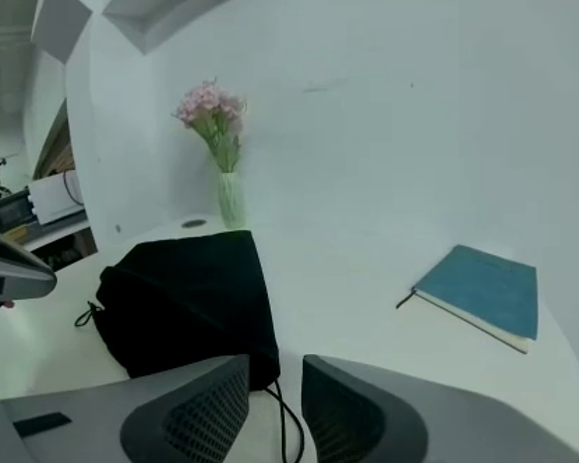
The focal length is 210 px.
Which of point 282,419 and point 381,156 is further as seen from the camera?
point 381,156

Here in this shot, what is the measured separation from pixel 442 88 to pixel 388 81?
0.284 feet

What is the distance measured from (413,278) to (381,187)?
7.19 inches

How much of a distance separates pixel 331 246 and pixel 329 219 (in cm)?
10.6

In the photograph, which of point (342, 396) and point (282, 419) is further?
point (282, 419)

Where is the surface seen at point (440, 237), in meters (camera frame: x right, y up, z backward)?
(0.265, -0.007, -0.330)

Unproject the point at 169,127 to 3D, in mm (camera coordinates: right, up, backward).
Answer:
(-354, 320, -550)

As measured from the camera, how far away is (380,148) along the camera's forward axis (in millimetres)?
339

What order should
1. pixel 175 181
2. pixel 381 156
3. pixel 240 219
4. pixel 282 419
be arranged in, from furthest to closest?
pixel 175 181, pixel 240 219, pixel 381 156, pixel 282 419

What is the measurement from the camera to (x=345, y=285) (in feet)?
0.77

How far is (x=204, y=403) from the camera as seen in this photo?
5.8cm

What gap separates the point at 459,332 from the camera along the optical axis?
146 millimetres

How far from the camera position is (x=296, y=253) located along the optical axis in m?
0.32

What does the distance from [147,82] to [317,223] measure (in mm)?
707

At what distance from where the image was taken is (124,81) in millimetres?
473

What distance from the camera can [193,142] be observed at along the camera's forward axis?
527 mm

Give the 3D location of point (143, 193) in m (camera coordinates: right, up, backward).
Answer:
(-0.481, 0.136, -0.606)

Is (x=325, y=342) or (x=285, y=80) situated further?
(x=285, y=80)

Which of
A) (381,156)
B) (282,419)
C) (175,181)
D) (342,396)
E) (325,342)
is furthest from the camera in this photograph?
(175,181)

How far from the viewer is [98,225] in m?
0.65

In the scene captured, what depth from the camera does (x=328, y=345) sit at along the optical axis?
16.2cm

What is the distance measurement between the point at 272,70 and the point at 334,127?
174mm

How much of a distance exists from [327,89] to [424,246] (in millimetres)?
317
